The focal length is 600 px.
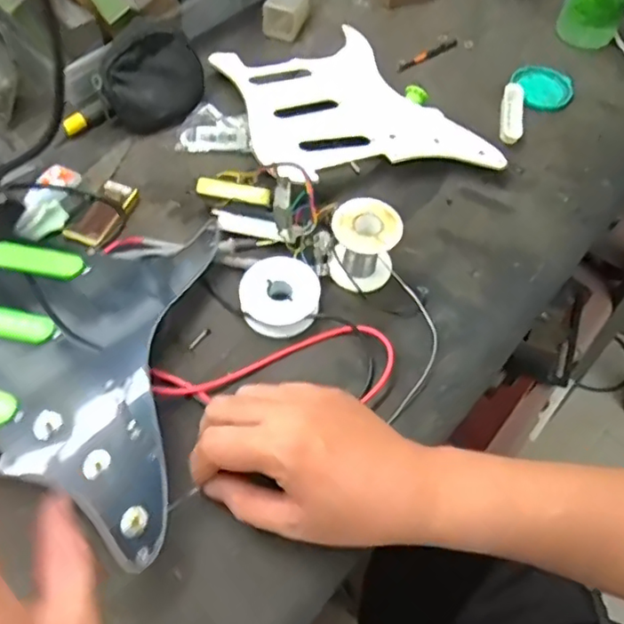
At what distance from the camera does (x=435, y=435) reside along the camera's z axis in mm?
444

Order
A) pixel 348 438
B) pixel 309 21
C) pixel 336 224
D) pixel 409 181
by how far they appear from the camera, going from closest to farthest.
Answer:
pixel 348 438 → pixel 336 224 → pixel 409 181 → pixel 309 21

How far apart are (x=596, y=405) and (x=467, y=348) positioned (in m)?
0.951

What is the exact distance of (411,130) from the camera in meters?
0.573

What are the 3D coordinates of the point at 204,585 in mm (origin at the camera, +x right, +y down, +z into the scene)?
(-68, 173, 379)

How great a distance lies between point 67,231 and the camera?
1.655 feet

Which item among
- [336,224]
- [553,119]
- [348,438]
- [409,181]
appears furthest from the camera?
[553,119]

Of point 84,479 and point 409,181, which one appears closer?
point 84,479

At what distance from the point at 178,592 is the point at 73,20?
502 millimetres

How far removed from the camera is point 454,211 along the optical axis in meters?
0.549

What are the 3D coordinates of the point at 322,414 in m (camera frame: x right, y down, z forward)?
(0.006, 0.063, 0.370)

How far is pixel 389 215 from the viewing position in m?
0.473

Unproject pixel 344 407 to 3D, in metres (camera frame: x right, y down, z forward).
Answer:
(0.021, 0.061, 0.384)

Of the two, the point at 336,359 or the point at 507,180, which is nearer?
the point at 336,359

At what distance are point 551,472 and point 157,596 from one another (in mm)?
260

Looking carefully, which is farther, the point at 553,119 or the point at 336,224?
the point at 553,119

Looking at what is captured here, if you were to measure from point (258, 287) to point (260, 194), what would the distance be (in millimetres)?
81

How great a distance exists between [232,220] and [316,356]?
0.137 meters

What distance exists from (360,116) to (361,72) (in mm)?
79

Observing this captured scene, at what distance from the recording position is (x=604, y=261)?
3.170 ft

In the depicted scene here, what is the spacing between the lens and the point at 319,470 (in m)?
0.346

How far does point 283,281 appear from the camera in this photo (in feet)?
1.571

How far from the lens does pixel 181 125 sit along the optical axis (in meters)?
0.581
